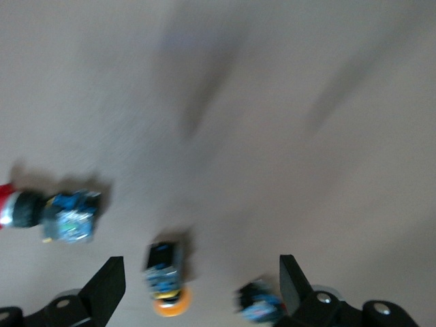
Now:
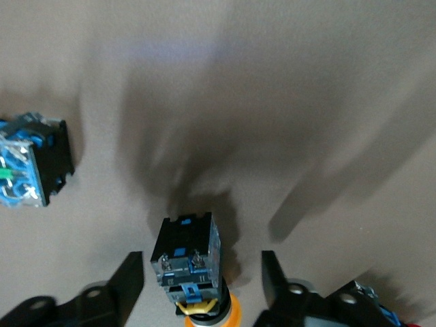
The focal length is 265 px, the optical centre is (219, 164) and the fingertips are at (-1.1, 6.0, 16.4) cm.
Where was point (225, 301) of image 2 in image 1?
[182, 290]
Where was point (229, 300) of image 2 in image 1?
[184, 290]
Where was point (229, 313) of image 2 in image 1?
[183, 297]
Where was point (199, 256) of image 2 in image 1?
[169, 267]
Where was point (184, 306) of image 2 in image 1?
[159, 293]
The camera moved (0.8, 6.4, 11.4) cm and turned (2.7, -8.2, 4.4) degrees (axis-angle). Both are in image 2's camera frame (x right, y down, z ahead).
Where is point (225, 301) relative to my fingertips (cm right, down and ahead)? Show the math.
Match in image 1: (182, 290)
Lens distortion: small
With the camera's turn undone = (182, 290) rotated by (-2.7, 8.2, -4.4) degrees = (230, 306)
Disparity in x = 230 - 225 = 5 px, too small to triangulate
Depth by eye ≈ 16.2 cm
Right of the camera = (x - centre x) * depth / focal length = (225 - 219) * 16.2 / 265 = 0.4 cm
Down from the camera = (y - centre y) * depth / focal length = (301 - 164) * 16.2 / 265 = 8.4 cm
Offset = (right, down, depth) - fingertips = (0.4, 8.4, 16.2) - (-1.1, 6.0, 16.4) = (1.5, 2.4, -0.2) cm
Between the fingers? no
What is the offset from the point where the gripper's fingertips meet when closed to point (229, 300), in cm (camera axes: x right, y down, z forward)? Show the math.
Match in image 1: (184, 290)
Lens distortion: small
With the camera's turn undone = (184, 290) rotated by (-2.7, 8.2, -4.4) degrees = (232, 306)
Disparity in y = 306 - 300 = 6 px, too small to triangulate
Depth by eye ≈ 16.5 cm
Right of the camera = (x - centre x) * depth / focal length = (229 - 219) * 16.5 / 265 = 0.6 cm
Down from the camera = (y - centre y) * depth / focal length = (300 - 164) * 16.5 / 265 = 8.5 cm
Offset = (right, down, depth) - fingertips = (0.6, 8.5, 16.5) - (-1.1, 6.0, 16.4) = (1.7, 2.5, 0.1) cm
Between the fingers? no
